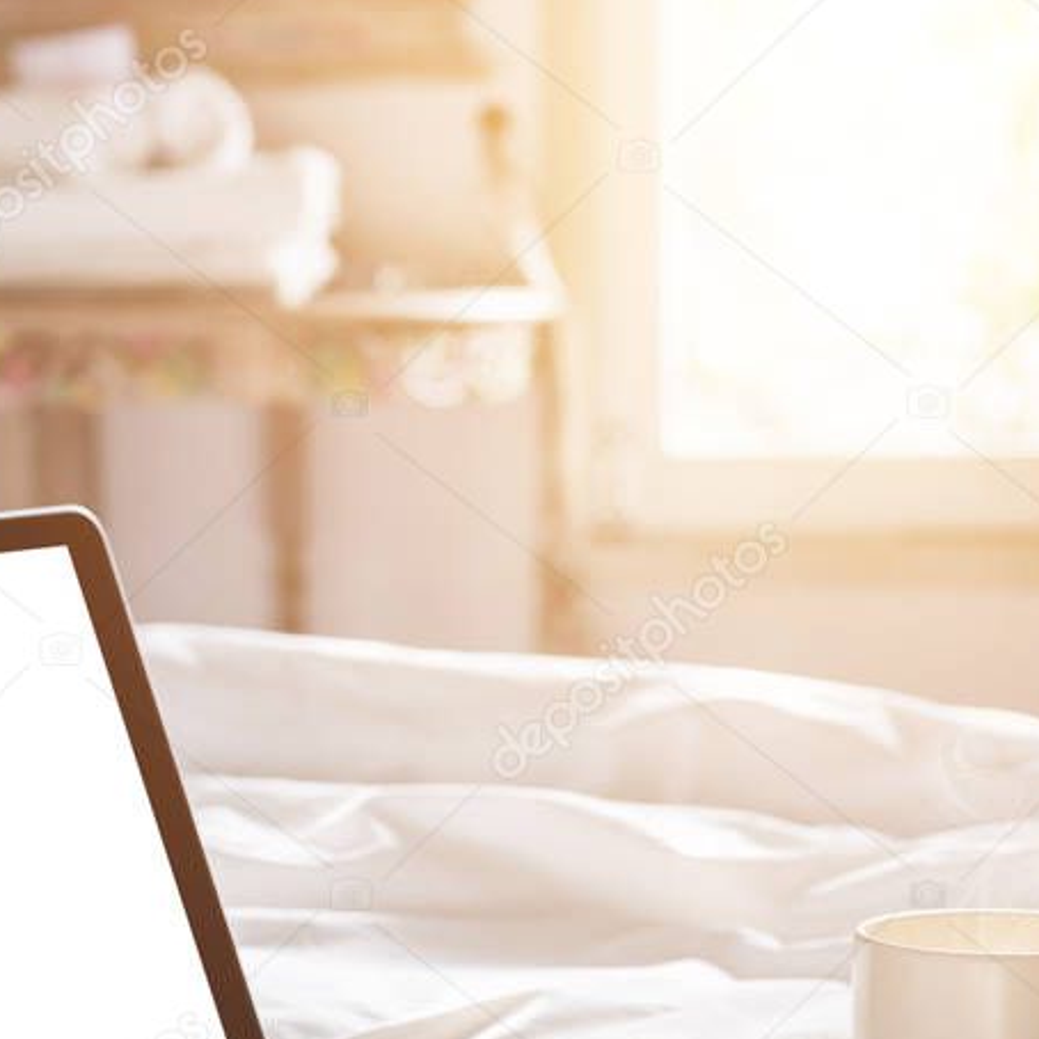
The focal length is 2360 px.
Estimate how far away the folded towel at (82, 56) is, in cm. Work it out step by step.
Endpoints: (9, 67), (138, 52)
True size ~ 11.8 cm
Size in pixels = sqrt((138 - 9)**2 + (67 - 52)**2) = 130 px
Distance from the camera = focal length * true size / size in pixels = 2360 * 11.8 / 130 = 214.2 cm
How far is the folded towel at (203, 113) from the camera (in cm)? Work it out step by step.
Endpoints: (150, 124), (254, 124)
True size ~ 9.4 cm
Size in pixels = 254 - 150 = 104 px
Distance from the camera = focal length * true size / size in pixels = 2360 * 9.4 / 104 = 213.3 cm
